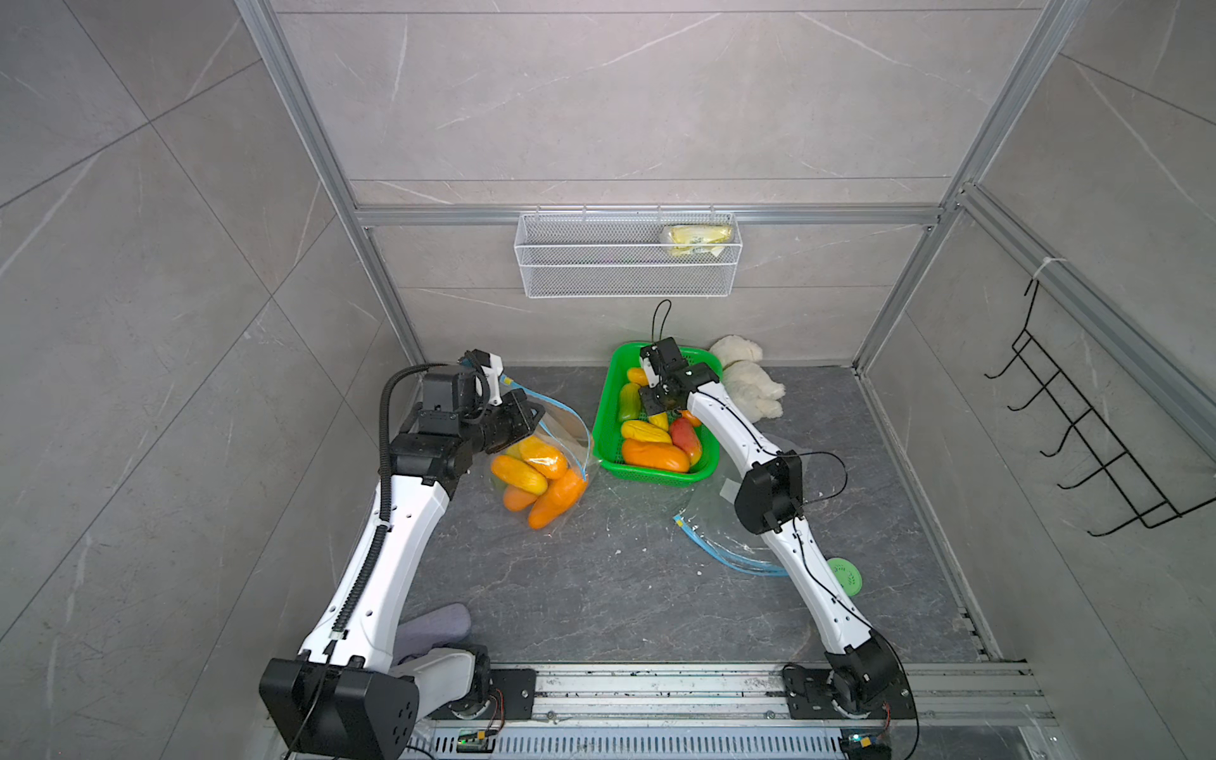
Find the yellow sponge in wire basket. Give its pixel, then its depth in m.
(683, 239), 0.869 m
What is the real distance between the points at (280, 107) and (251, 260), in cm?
28.4
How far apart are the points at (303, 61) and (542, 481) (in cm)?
80.6
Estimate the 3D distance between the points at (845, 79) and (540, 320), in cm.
77.4
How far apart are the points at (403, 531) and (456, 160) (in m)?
0.72
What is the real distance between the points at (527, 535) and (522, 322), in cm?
52.7
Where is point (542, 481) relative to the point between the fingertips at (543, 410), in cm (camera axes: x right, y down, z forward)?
-2.3, 13.7, 12.4
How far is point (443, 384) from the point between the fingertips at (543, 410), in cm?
23.0
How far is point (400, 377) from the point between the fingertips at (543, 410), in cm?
23.1
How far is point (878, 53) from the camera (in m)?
0.75
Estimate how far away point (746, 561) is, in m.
0.86
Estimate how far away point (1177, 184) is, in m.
0.57
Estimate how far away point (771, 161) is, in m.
0.87
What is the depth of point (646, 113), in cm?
79.9
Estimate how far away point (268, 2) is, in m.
0.69
